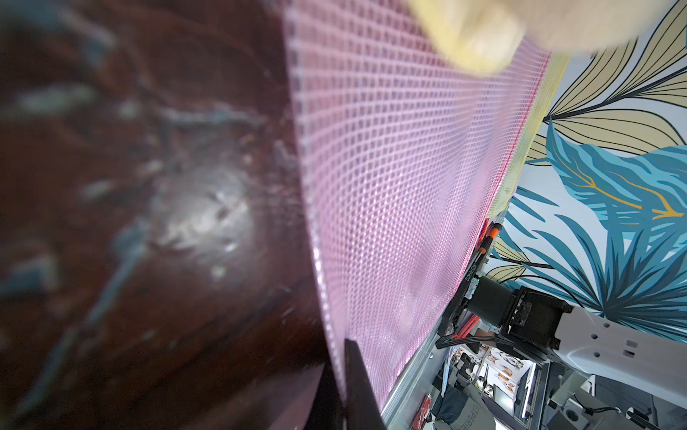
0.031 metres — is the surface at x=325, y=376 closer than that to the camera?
nope
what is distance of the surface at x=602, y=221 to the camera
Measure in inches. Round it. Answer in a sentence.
The distance between the lens and the surface at x=602, y=221 is 20 inches.
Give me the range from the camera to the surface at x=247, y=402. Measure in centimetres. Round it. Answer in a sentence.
The surface at x=247, y=402 appears at a camera distance of 6 centimetres.
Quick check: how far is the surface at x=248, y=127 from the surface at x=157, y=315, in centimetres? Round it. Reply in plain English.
Straight-line distance, the surface at x=248, y=127 to the surface at x=157, y=315: 3 centimetres.
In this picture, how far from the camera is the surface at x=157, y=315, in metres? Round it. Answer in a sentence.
The distance from the camera to the surface at x=157, y=315 is 0.04 metres.
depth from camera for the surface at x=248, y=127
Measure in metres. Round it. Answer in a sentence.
The z-distance from the camera to the surface at x=248, y=127 is 0.04 metres.
